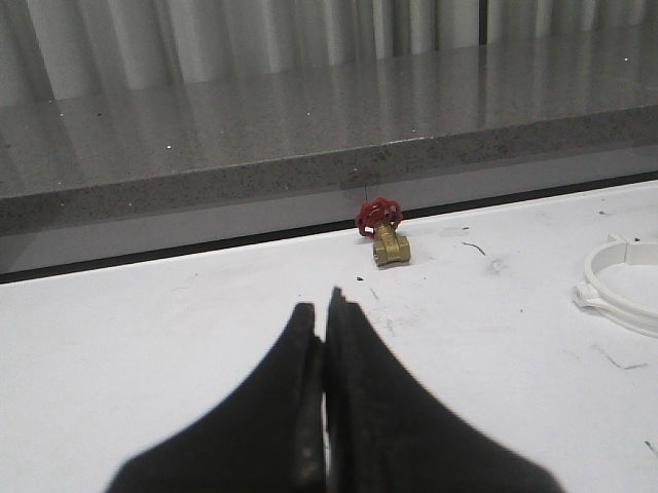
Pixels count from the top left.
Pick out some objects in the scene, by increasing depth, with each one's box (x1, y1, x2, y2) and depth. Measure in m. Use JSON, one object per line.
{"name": "white plastic ring", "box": [574, 235, 658, 337], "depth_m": 0.405}
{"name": "brass valve", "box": [356, 197, 410, 266], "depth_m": 0.538}

